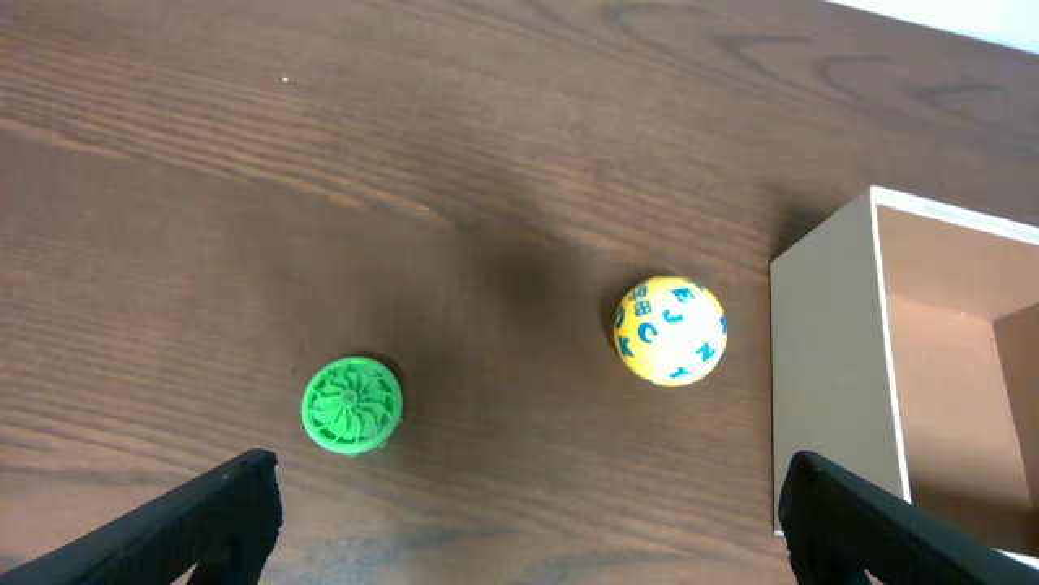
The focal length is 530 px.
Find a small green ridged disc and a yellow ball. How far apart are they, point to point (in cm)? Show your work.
Small green ridged disc: at (353, 403), depth ≈ 27.9 cm
Yellow ball: at (669, 330), depth ≈ 28.7 cm
Gap across the image ≈ 17.4 cm
Depth gap = 28.7 - 27.9 = 0.8 cm
Straight-line distance = √(gap across the image² + depth gap²) = √(17.4² + 0.8²) = 17.4 cm
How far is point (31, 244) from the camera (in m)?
0.309
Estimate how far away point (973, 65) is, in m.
0.528
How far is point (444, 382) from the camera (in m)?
0.317
